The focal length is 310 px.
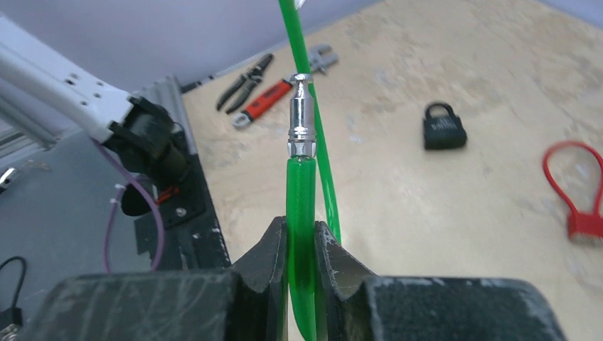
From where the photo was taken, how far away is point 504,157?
0.420 metres

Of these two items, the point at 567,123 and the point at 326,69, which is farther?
the point at 326,69

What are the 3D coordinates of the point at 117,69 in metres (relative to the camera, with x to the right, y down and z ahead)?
(-0.400, -0.223, 0.645)

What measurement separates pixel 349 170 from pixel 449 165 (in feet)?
0.462

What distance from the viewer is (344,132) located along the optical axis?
508 millimetres

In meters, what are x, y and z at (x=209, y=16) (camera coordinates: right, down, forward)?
(-0.205, -0.332, 0.643)

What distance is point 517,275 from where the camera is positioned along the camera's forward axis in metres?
0.340

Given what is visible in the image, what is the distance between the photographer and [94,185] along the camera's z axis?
0.560 m

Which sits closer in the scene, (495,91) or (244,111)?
(495,91)

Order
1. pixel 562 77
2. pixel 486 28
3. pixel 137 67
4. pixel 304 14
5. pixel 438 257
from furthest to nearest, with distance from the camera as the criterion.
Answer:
pixel 304 14 → pixel 137 67 → pixel 486 28 → pixel 562 77 → pixel 438 257

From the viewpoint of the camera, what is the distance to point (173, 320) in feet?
0.099

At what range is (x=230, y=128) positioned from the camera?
1.886 ft

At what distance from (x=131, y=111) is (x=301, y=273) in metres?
0.420

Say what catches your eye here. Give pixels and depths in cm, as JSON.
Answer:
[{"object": "black padlock", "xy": [444, 128], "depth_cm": 43.7}]

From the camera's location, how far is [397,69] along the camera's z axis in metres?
0.561

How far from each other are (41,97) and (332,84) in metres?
0.429

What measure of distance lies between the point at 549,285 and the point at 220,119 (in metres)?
0.552

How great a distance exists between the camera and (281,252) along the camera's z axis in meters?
0.098
